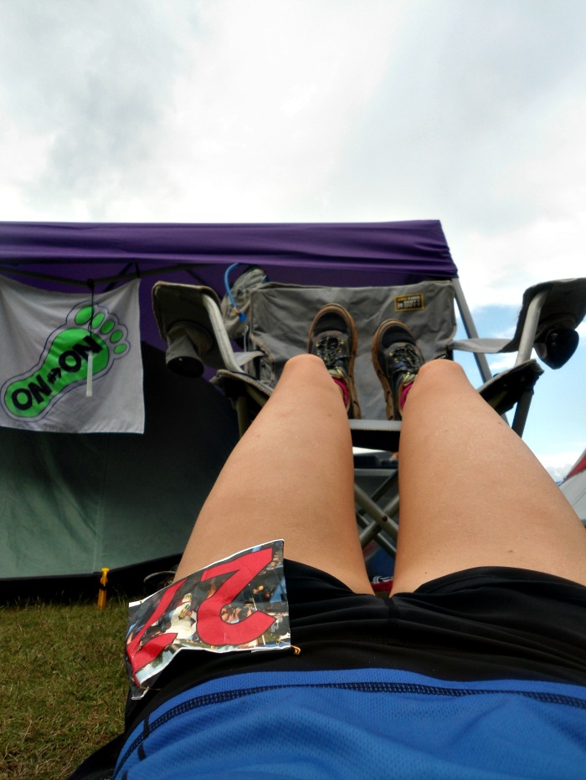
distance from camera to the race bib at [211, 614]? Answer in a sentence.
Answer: The scene depth at the race bib at [211, 614] is 56.8 centimeters.
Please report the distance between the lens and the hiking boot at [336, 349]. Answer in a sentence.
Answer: Along the camera's viewing axis, the hiking boot at [336, 349] is 156.0 centimeters out.
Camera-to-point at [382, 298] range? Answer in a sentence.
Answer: From the viewpoint of this photo, the point at [382, 298] is 217.9 centimeters away.
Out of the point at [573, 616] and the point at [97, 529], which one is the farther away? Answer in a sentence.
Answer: Comparing the point at [573, 616] with the point at [97, 529], the object at greater depth is the point at [97, 529].
